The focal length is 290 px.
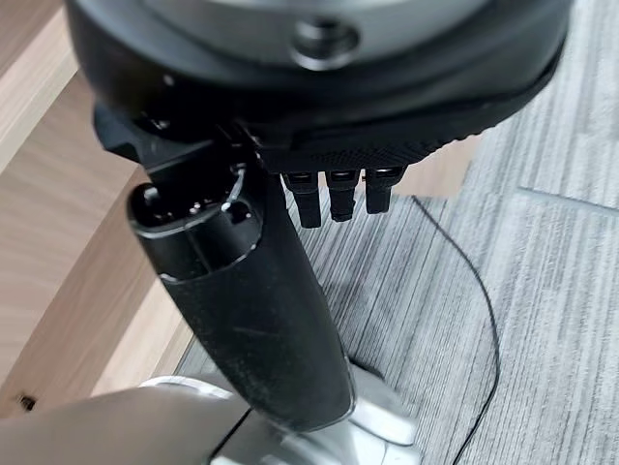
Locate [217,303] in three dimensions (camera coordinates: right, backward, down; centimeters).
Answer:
(-2.4, -7.7, 1.6)

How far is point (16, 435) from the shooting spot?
4.92 inches

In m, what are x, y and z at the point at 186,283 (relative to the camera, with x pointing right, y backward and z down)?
(-0.030, -0.074, 0.010)

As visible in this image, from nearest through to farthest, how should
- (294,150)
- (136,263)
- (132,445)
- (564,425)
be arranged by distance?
(294,150)
(132,445)
(564,425)
(136,263)

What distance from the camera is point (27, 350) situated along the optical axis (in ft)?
2.044

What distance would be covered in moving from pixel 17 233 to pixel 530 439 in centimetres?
96.4

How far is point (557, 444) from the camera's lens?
0.439m

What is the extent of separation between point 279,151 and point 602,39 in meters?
0.986

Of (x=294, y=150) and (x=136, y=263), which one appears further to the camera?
(x=136, y=263)

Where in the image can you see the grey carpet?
[542,291]

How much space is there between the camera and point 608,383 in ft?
1.459

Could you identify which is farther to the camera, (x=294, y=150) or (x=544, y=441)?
(x=544, y=441)

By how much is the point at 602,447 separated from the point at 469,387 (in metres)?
0.194

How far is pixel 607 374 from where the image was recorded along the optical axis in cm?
44.8

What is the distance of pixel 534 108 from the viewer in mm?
627

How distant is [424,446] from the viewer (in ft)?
1.565

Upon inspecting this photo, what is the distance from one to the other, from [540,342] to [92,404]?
0.599 metres

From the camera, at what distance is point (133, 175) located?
0.743 meters
